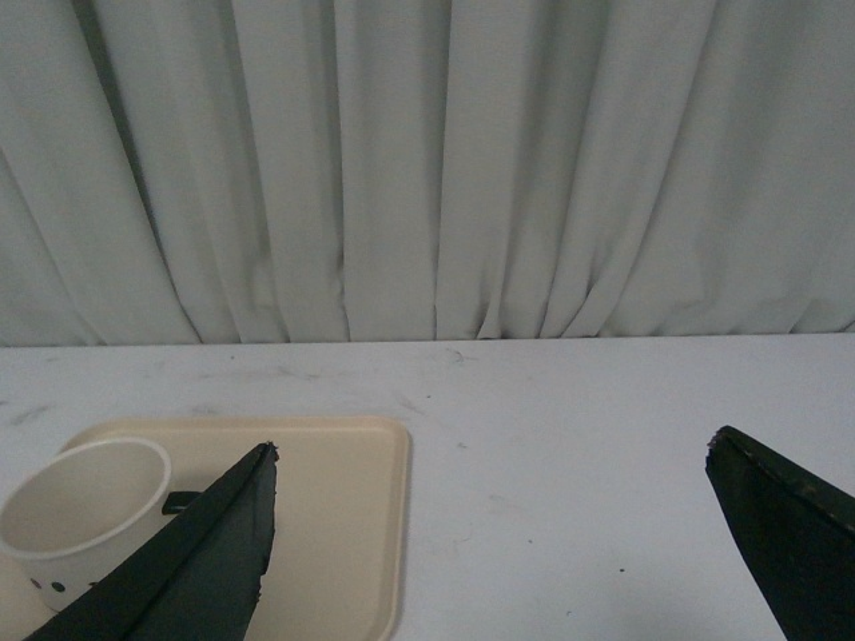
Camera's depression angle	30 deg
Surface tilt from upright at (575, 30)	2 deg
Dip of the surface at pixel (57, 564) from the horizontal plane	88 deg
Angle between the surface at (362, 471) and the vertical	88 deg
